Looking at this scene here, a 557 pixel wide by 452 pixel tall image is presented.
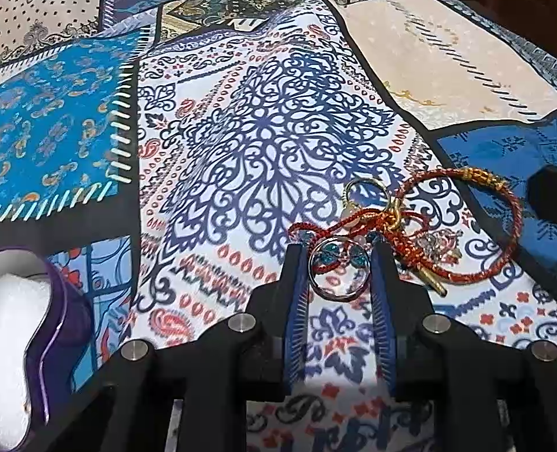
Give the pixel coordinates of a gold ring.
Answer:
[366,193]

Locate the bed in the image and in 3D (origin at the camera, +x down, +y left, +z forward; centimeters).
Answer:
[462, 65], at (-12.6, -14.5, 23.6)

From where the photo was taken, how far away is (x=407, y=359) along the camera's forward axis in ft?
0.239

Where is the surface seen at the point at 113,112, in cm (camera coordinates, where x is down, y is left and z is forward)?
(-7.3, 11.8, 22.2)

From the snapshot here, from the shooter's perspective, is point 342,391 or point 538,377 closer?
point 538,377

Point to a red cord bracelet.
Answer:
(480, 222)

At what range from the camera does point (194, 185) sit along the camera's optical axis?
0.508 ft

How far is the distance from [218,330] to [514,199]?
130 millimetres

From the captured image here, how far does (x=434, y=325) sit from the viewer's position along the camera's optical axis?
0.252 ft

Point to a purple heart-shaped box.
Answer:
(0, 344)

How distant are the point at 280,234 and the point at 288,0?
34.9 centimetres

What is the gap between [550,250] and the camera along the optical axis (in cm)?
11.1

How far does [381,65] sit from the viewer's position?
21.0 centimetres

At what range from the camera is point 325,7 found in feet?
0.775

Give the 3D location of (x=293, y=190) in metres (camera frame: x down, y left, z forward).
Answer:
(-0.015, -0.006, 0.148)

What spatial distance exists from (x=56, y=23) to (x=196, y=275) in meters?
0.485

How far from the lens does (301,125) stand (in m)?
0.161

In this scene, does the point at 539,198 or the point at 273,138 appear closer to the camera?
the point at 539,198

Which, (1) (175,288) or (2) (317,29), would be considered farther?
(2) (317,29)

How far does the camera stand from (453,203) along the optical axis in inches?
5.58

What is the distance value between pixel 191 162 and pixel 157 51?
0.132 meters
